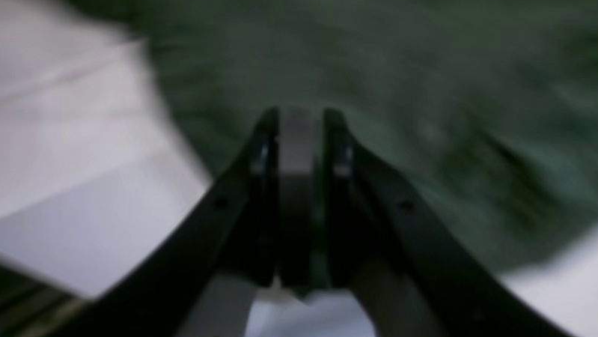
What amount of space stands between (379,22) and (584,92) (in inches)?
3.99

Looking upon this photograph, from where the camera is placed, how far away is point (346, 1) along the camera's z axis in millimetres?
192

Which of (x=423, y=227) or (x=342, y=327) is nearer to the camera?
(x=423, y=227)

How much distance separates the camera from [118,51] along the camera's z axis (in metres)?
0.20

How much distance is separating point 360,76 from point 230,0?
2.78 inches

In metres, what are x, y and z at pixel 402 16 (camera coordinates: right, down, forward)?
(0.048, -0.071, 0.191)

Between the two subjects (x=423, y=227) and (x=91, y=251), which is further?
(x=91, y=251)

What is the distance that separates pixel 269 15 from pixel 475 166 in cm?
12.2

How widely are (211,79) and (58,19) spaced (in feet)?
0.27

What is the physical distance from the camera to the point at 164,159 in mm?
208

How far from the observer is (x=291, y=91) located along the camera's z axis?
19.8 centimetres

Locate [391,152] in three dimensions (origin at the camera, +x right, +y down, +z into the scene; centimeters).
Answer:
(4.5, -0.8, 19.8)

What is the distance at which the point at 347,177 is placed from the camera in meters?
0.09

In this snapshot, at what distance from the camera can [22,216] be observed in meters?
0.22

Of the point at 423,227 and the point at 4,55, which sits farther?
the point at 4,55

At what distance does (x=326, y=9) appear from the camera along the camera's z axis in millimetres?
193

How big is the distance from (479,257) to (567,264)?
0.04 m

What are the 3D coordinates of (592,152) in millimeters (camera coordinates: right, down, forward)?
(140, -8, 190)

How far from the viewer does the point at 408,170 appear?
198mm

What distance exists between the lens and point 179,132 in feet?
0.67

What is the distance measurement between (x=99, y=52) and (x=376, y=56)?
0.14 metres
